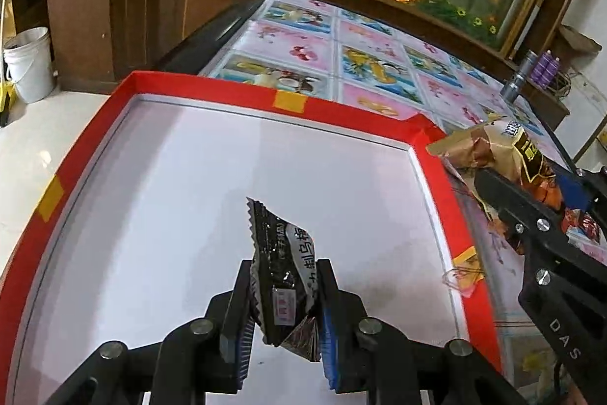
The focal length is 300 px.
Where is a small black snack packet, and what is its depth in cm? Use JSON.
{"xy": [284, 285], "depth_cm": 9.1}
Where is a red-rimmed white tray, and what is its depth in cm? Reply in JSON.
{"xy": [137, 232], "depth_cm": 15.7}
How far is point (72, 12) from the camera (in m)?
1.006
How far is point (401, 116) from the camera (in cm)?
34.7
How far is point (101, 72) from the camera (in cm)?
127.8
